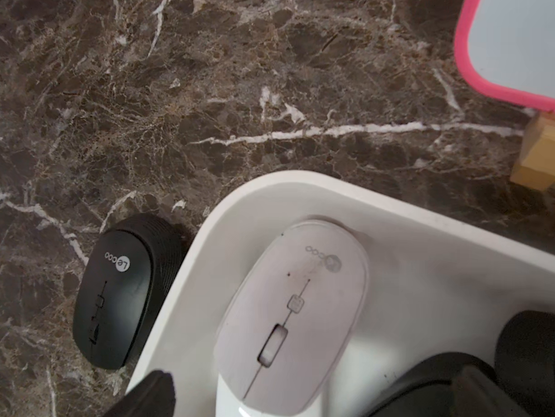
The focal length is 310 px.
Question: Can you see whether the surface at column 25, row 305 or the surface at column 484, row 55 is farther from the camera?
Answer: the surface at column 25, row 305

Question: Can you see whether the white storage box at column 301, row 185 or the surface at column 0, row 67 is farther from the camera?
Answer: the surface at column 0, row 67

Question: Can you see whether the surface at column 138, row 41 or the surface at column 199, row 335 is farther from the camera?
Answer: the surface at column 138, row 41

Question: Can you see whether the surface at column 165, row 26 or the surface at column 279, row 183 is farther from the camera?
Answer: the surface at column 165, row 26

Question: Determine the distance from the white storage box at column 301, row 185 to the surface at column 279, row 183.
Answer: 1.0 cm

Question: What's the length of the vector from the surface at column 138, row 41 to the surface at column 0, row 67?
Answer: 17.1 cm

